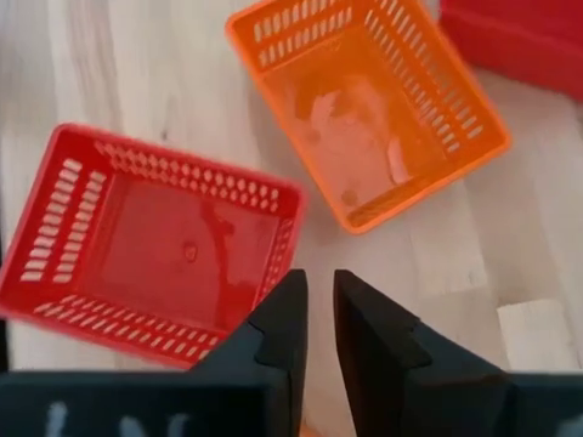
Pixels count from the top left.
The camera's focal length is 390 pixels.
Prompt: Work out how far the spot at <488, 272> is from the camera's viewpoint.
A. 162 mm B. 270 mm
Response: B. 270 mm

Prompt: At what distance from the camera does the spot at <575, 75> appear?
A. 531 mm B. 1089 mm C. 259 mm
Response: C. 259 mm

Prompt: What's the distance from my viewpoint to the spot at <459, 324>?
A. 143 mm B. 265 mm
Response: B. 265 mm

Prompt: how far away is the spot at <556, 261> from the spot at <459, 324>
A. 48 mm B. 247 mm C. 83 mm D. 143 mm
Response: C. 83 mm

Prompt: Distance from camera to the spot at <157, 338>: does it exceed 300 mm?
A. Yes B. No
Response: B. No

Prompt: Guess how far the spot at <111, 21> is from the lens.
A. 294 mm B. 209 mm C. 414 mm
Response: A. 294 mm

